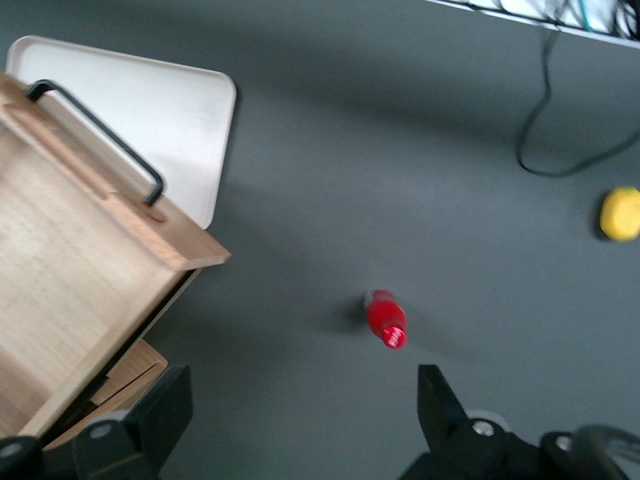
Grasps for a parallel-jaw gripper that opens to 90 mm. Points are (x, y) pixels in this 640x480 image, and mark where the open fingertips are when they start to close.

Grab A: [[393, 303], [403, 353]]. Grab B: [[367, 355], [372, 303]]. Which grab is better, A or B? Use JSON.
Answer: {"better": "A", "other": "slips"}

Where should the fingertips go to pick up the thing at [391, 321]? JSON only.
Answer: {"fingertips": [[367, 328], [415, 327]]}

